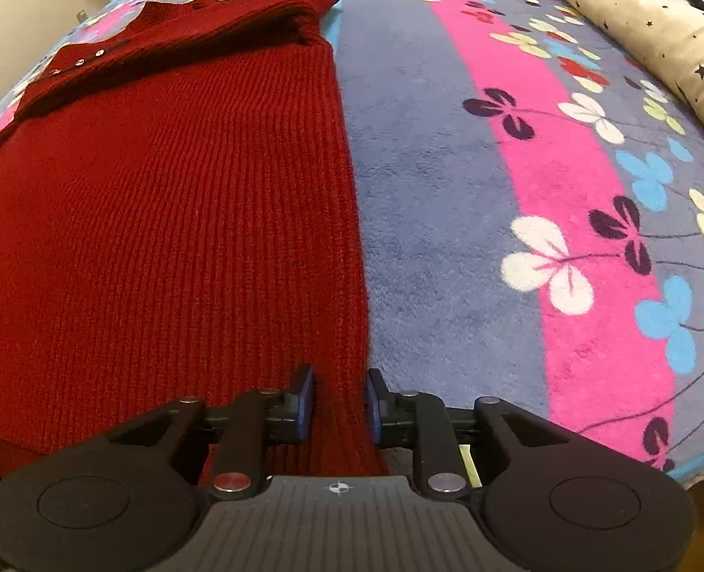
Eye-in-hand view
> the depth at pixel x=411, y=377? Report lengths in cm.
15.8
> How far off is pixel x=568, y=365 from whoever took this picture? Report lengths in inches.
6.2
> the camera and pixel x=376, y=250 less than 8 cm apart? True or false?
False.
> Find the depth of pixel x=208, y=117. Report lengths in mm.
229
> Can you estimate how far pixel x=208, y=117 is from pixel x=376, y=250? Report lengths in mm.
160
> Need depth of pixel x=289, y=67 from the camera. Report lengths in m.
0.256
